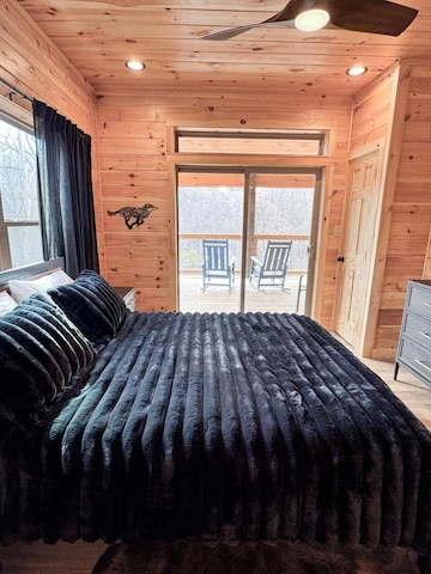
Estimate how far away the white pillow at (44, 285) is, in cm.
182.3
